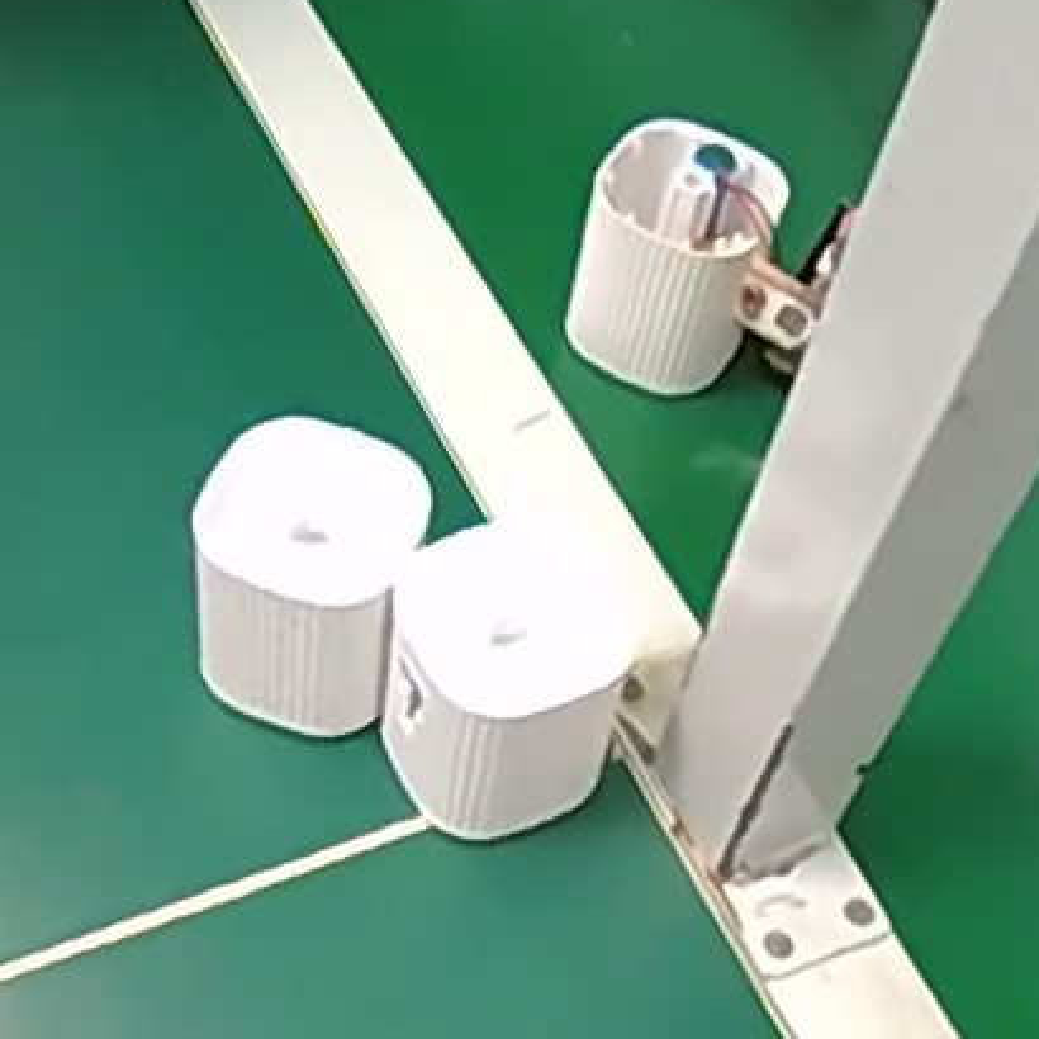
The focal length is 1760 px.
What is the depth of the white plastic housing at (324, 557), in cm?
46.3
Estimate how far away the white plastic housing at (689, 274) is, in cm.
56.0
